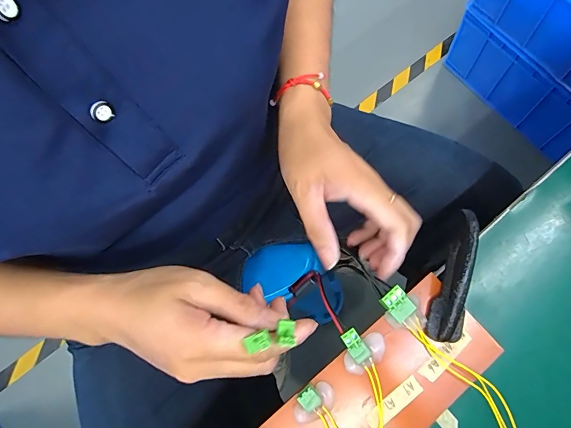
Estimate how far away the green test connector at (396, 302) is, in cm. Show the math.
Endpoints: (387, 292), (410, 316)
Real size ≈ 2.4 cm
Apparent size = √((410 - 387)² + (316 - 292)²) = 33 px
Focal length ≈ 360 px
Depth = focal length × real size / apparent size = 360 × 2.4 / 33 = 26.2 cm
